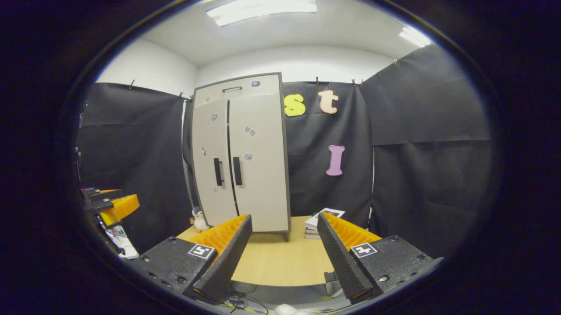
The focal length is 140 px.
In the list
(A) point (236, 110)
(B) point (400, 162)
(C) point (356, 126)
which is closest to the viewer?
(A) point (236, 110)

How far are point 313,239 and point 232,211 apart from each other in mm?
510

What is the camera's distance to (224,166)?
0.592 meters

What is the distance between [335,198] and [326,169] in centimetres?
31.1

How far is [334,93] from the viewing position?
1.156 m

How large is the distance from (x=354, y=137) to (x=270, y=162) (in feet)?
2.960

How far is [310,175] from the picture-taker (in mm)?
1170

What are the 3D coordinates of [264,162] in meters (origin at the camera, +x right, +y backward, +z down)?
(-0.076, -0.607, 0.008)

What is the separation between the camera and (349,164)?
113.0 centimetres

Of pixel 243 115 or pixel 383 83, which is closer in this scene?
pixel 243 115

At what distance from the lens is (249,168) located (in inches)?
23.46

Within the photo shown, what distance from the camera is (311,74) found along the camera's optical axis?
1195 millimetres

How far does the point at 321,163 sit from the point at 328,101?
67.6cm

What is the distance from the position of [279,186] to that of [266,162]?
0.138 m

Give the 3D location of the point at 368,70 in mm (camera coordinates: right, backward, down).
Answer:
(1107, -1124, -1312)

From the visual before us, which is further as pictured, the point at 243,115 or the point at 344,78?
the point at 344,78

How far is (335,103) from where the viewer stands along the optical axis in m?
1.156

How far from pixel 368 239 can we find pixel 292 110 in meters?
1.254

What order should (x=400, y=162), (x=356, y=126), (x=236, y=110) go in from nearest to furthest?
(x=236, y=110)
(x=400, y=162)
(x=356, y=126)

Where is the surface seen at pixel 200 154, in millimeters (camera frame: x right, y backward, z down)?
(-395, -603, -37)

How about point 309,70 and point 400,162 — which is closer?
point 400,162

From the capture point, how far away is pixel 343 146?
1.138 m

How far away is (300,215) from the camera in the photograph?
116.6 cm
